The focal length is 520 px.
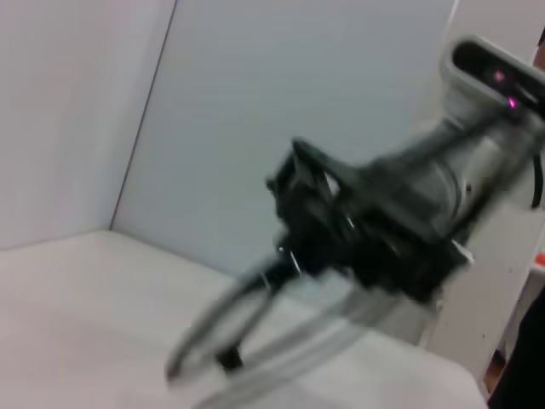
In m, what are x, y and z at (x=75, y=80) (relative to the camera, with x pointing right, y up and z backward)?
(-0.222, 0.147, -0.607)

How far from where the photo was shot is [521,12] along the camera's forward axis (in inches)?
53.24

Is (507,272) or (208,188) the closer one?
(208,188)

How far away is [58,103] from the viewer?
0.591 metres

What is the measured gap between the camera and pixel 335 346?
0.652m

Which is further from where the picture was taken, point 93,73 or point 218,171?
point 218,171

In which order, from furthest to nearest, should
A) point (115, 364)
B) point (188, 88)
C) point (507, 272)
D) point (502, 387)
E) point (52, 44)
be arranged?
point (507, 272)
point (502, 387)
point (188, 88)
point (52, 44)
point (115, 364)

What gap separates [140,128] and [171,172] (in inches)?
3.31

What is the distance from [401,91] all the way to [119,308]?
466 millimetres

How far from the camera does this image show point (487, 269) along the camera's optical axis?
1.721 m

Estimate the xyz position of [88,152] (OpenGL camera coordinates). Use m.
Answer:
(-0.235, 0.072, -0.689)

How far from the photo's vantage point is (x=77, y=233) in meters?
0.739

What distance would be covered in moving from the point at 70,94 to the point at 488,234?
1.481 m

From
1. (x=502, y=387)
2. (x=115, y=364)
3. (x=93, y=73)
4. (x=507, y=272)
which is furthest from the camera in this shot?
(x=507, y=272)

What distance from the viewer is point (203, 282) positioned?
2.378 feet

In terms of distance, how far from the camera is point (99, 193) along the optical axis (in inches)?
29.71

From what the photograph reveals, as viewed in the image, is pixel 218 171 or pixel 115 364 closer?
pixel 115 364

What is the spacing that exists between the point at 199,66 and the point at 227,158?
0.471 feet

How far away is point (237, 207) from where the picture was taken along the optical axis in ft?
2.563

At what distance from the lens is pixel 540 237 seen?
65.67 inches

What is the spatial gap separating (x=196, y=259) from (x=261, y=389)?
34.9cm

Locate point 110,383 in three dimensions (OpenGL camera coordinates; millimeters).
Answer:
(-124, -139, -412)

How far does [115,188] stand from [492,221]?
1335 millimetres
